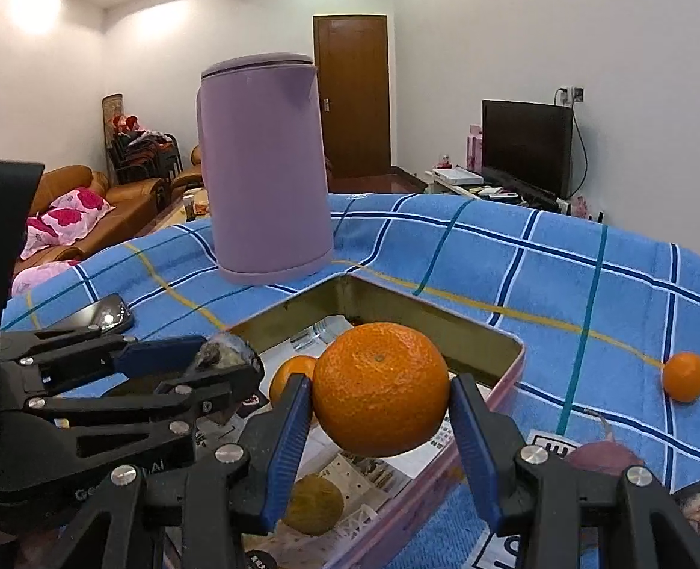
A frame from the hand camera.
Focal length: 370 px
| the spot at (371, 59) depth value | 379.4 cm |
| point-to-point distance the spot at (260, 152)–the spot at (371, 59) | 431.2 cm |
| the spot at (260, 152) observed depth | 32.2 cm |
